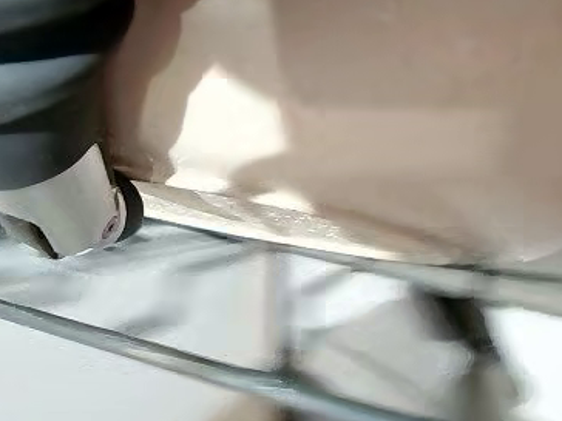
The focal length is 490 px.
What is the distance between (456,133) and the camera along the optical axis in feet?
0.385

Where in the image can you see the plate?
[413,108]

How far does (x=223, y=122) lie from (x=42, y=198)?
0.043 m

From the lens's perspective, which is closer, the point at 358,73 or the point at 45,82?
the point at 45,82

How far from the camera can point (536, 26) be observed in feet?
0.313

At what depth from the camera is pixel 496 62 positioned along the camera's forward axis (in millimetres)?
104

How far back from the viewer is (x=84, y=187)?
0.327ft

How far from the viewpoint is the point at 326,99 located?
0.110 m

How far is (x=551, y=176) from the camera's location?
133mm

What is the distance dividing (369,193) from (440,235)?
0.023 m

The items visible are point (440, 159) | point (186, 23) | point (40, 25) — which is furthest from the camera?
point (440, 159)

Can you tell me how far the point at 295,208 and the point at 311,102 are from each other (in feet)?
0.105

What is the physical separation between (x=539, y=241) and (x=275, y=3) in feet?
0.316

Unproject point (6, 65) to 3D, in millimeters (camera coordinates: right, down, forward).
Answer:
(-39, -21, 64)

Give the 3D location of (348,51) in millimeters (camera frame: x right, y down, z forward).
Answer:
(13, -32, 100)

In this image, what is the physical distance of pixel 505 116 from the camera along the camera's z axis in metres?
0.116

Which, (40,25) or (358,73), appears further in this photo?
(358,73)

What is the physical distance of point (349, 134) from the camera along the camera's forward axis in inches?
4.57
